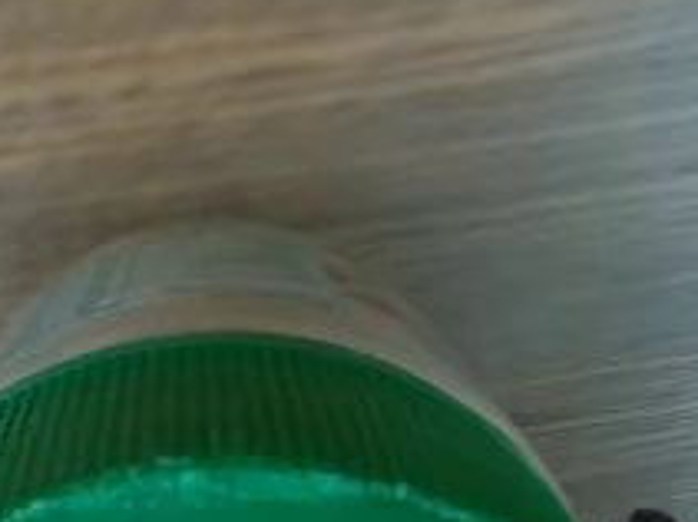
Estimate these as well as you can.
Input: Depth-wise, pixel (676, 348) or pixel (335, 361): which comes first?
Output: Pixel (335, 361) is nearer the lens.
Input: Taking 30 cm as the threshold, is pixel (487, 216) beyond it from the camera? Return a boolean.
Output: False
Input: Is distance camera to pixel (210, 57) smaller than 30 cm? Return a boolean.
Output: True
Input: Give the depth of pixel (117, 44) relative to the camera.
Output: Somewhere near 15.6 cm.
